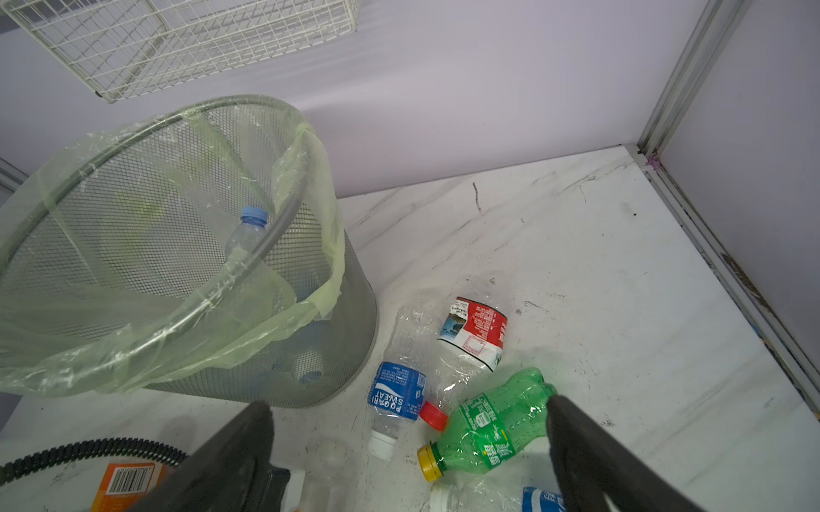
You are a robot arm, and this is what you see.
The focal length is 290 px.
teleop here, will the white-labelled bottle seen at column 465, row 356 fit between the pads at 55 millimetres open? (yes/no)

No.

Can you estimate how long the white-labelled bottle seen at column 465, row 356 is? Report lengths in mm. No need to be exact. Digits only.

212

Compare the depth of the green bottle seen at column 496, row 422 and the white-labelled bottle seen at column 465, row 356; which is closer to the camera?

green bottle

